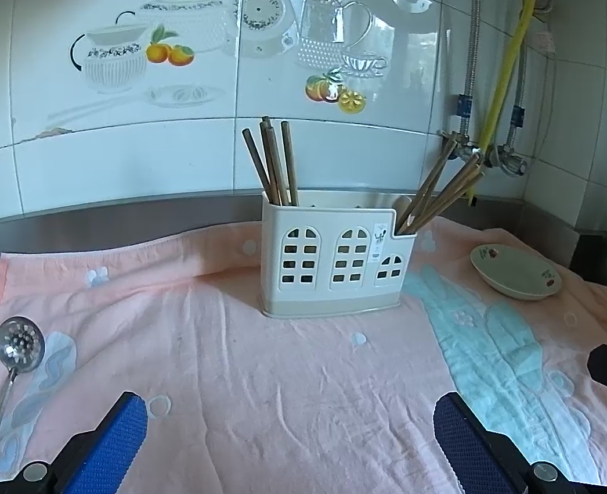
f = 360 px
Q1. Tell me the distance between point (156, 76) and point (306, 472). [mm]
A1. Approximately 483mm.

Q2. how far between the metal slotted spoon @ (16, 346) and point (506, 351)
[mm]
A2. Approximately 592mm.

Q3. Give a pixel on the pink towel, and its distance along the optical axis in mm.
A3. (286, 414), 295mm

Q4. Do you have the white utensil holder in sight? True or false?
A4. True.

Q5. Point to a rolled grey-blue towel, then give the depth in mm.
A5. No rolled grey-blue towel visible.

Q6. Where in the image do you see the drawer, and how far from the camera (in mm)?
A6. Not in this picture.

